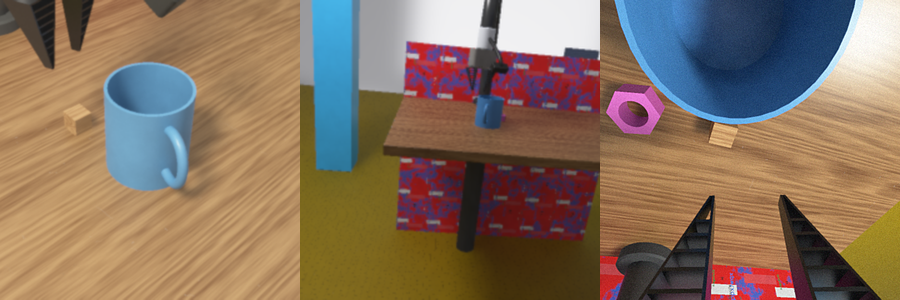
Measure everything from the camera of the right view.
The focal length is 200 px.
To be in line with the nut, the fingertips should slide 4.1in to the left.
The cube is located 3.0in from the end effector's fingertips.
Ignoring sideways offset, the nut is ahead of the fingertips along the gripper's pointing direction by 3.3in.
